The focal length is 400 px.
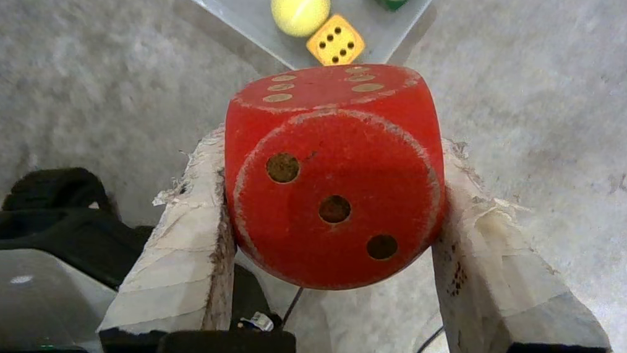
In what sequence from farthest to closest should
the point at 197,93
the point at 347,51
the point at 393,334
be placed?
the point at 393,334
the point at 197,93
the point at 347,51

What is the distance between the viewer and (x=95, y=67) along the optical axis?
48.4cm

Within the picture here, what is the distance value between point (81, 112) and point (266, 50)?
0.847 feet

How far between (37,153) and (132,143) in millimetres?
137

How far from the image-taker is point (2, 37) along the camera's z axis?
0.474 m

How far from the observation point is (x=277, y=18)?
0.418m

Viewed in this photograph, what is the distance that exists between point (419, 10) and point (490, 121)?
16.2cm

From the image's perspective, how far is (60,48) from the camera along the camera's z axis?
0.477m

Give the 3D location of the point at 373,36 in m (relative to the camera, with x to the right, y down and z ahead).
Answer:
(0.071, -0.166, 0.469)

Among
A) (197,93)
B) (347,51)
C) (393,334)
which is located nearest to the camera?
(347,51)

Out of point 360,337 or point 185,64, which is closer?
point 185,64

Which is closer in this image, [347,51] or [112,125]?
[347,51]

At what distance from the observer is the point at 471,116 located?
19.59 inches

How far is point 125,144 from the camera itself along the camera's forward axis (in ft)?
1.684

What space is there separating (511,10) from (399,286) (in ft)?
1.244

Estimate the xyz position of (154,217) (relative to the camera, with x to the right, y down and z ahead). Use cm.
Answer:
(-22.3, 5.7, 54.5)

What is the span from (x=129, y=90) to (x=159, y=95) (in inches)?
1.54

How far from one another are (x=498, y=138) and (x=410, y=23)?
183 mm

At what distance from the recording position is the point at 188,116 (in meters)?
0.500

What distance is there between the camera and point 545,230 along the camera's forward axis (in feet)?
1.790

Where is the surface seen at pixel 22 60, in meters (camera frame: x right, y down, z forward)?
(-0.372, -0.148, 0.482)

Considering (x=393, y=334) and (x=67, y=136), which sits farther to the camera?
(x=393, y=334)

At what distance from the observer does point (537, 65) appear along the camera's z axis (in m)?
0.478
